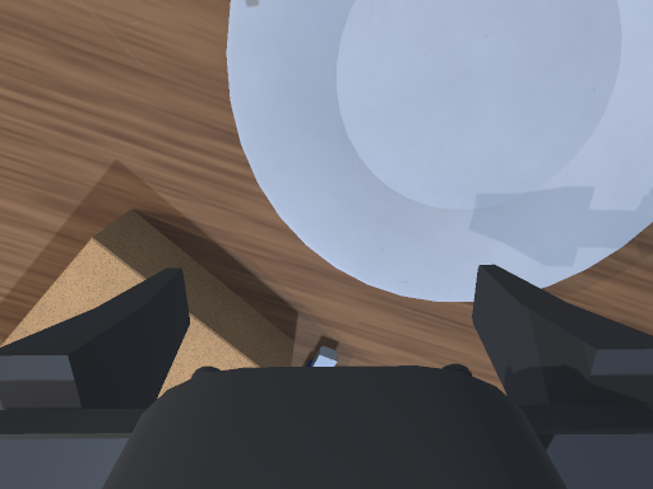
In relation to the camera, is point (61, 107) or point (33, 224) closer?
point (61, 107)

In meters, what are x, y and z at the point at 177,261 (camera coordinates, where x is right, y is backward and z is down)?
(-0.084, -0.248, 0.010)

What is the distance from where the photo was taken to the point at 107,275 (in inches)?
8.54

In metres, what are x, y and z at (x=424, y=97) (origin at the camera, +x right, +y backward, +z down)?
(0.049, -0.221, -0.074)

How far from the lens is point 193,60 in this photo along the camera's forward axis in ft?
0.72

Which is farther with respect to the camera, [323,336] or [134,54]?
[323,336]

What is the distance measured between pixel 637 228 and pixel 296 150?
0.18 meters

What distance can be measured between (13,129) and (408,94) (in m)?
0.21

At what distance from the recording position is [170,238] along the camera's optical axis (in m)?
0.26

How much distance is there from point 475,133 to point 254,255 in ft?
0.46

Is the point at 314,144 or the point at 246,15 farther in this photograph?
the point at 314,144

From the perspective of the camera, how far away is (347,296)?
27.0 cm

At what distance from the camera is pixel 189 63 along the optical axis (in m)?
0.22

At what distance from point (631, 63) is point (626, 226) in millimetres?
81

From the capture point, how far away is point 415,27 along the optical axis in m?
0.21

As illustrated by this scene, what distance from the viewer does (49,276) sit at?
26.9 centimetres

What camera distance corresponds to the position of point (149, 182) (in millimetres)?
245
